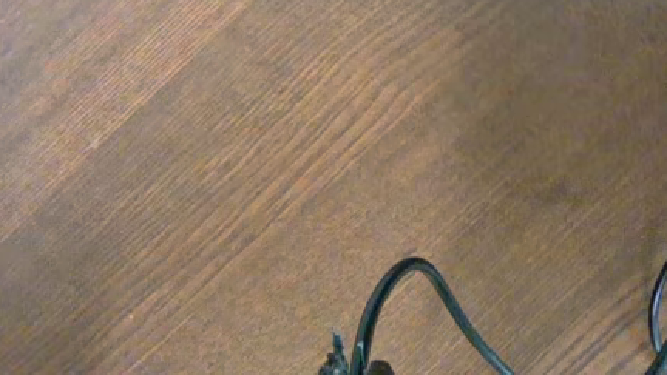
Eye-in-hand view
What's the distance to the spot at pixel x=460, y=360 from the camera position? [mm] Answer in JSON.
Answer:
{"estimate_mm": 223}
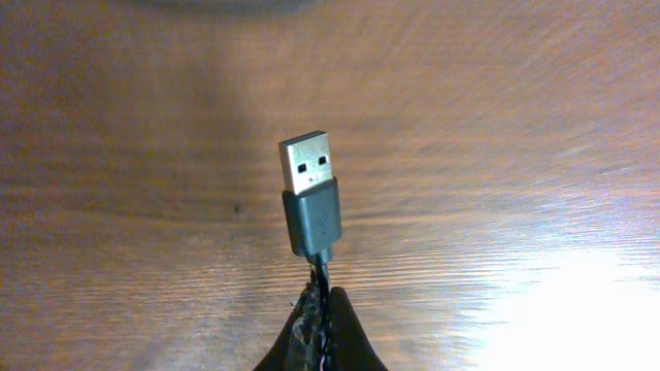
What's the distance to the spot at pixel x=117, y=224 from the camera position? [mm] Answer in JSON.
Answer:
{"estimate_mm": 117}
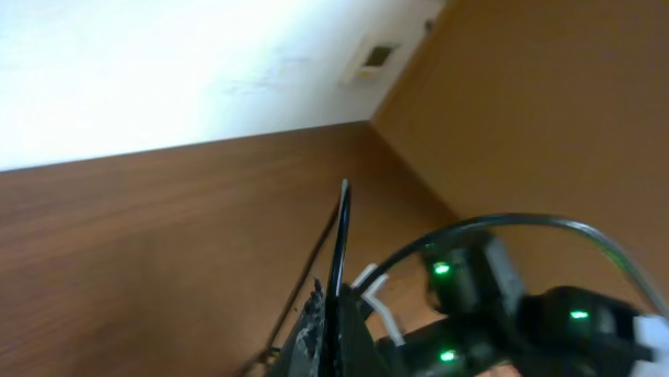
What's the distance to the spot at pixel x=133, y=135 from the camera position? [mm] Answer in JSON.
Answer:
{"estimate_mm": 565}
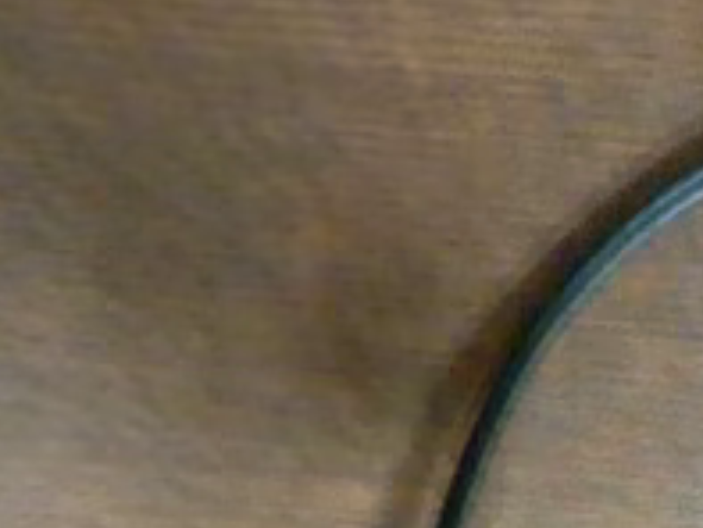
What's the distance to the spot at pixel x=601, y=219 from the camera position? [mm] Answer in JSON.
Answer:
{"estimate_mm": 130}
